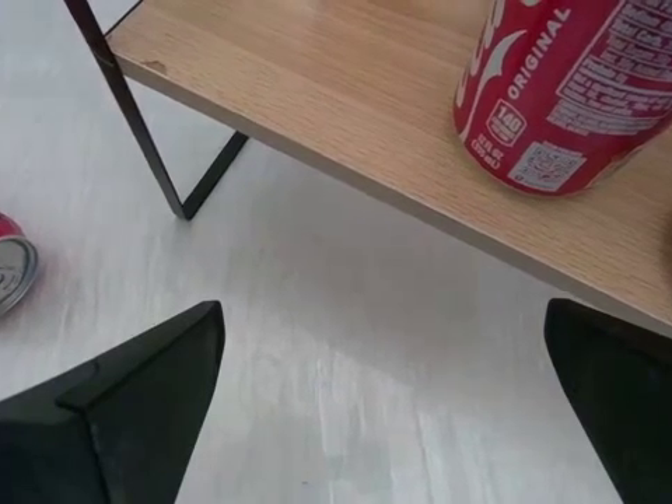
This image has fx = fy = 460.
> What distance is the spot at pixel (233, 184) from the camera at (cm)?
approx. 32.7 cm
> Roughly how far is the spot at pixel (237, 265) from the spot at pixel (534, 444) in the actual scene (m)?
approx. 0.219 m
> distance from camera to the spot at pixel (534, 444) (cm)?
approx. 27.2 cm
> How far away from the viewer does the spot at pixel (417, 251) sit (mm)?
approx. 318 mm
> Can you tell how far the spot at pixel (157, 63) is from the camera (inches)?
approx. 6.9 in
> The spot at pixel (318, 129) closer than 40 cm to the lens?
yes
